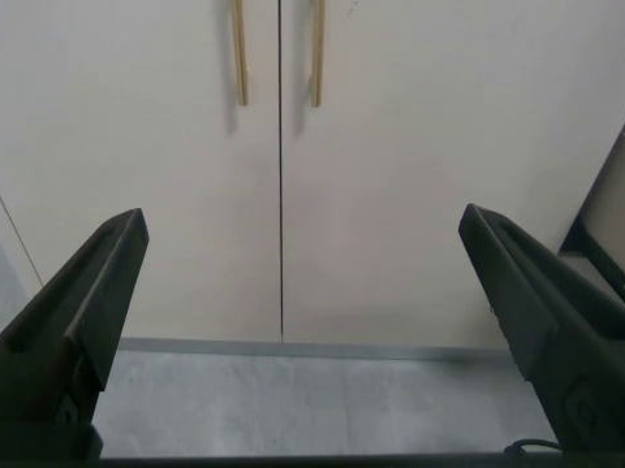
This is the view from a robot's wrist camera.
Between the surface at x=246, y=315 and the cabinet doors near x=406, y=195, which is at greater depth? Reply in plain English. My answer is the surface at x=246, y=315.
Between the surface at x=229, y=125 and the surface at x=332, y=321, which is at greater depth? Reply in plain English. My answer is the surface at x=332, y=321.
Between the surface at x=181, y=346 and the surface at x=309, y=156, which is at greater depth? Reply in plain English. My answer is the surface at x=181, y=346.
Quick one: depth of the surface at x=527, y=83? Reply in plain English. I'd estimate 46.7 cm.
Let me know the depth of the surface at x=241, y=144. Reply in plain English. 50.1 cm from the camera.
Based on this photo, what's the distance between the cabinet doors near x=406, y=195 and the surface at x=246, y=315? Reply in plain English. ~31.7 cm
distance the surface at x=309, y=156 and the surface at x=181, y=346
Reply in plain English. The distance is about 49.3 cm.
